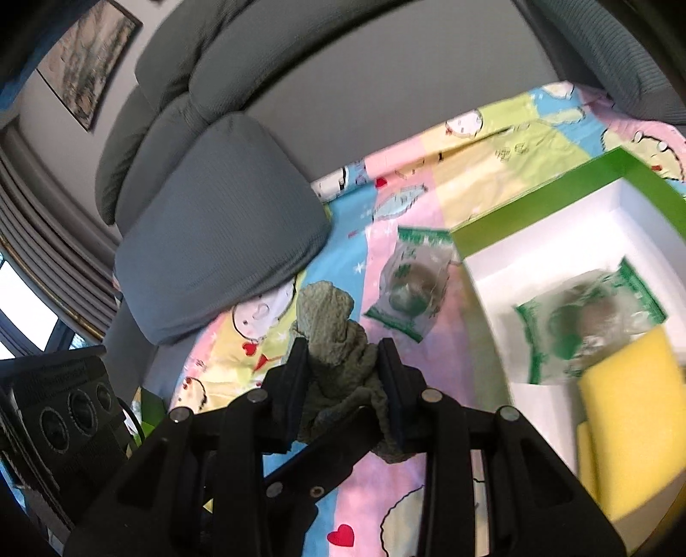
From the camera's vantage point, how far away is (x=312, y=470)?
0.07m

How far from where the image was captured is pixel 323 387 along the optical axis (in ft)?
0.34

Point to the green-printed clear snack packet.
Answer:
[587,325]

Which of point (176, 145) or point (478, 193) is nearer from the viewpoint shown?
point (478, 193)

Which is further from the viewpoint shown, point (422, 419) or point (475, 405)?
point (475, 405)

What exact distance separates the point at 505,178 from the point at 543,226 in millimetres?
150

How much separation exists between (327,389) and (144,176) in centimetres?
81.1

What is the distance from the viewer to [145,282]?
1.711 ft

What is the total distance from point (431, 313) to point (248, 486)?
0.20 m

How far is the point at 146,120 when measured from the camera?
1.562 ft

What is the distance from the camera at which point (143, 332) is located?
605 mm

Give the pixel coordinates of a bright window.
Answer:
(23, 308)

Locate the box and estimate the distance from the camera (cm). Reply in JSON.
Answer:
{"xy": [536, 201], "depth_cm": 15.9}

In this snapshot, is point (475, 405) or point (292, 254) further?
point (292, 254)

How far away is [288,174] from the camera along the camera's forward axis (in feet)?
1.42

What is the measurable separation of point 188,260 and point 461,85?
61.5 centimetres

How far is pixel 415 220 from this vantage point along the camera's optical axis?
35.2 centimetres

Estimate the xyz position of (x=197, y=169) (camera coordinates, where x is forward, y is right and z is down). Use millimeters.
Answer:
(407, -279, -209)

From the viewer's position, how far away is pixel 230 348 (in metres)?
0.43

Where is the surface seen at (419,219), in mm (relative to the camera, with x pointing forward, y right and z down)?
(349, 102, -84)
